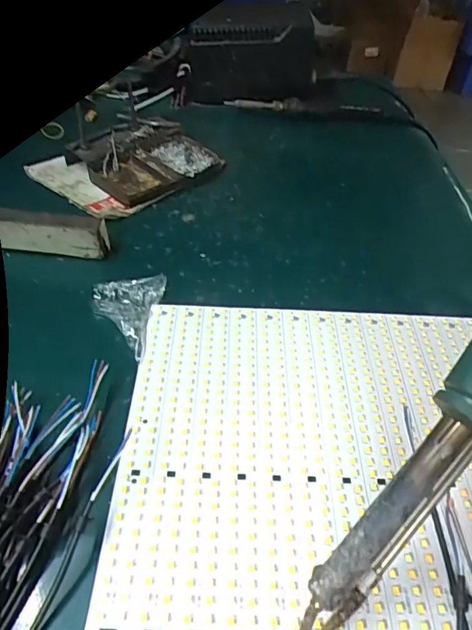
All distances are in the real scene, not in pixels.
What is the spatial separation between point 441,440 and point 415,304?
0.187 m

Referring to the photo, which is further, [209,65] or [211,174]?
[209,65]

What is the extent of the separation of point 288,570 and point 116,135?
401mm

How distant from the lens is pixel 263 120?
1.804 ft

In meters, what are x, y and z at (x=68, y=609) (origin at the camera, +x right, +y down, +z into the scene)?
(-0.071, 0.124, 0.204)

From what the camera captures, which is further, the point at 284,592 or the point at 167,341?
the point at 167,341

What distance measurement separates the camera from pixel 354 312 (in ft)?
1.103

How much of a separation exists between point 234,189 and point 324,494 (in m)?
0.298

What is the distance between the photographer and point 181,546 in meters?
0.222

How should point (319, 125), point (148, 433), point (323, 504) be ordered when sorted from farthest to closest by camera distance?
point (319, 125), point (148, 433), point (323, 504)

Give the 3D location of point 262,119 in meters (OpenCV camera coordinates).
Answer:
(0.030, -0.223, 0.550)

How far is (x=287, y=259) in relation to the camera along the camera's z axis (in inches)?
15.14

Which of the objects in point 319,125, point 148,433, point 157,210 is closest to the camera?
point 148,433

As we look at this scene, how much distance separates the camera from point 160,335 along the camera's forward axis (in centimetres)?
31.4

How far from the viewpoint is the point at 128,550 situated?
0.717 feet

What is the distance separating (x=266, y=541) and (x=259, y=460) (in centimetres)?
4.2

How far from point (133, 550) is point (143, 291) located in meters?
0.170

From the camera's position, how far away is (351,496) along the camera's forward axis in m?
0.242

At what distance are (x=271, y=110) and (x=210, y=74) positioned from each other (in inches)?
3.80

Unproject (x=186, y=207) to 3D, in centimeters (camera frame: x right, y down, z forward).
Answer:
(-4.4, -9.5, 42.7)

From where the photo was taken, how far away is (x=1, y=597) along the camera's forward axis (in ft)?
0.649

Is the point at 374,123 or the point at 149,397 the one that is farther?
the point at 374,123

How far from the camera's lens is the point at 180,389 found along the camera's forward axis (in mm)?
285
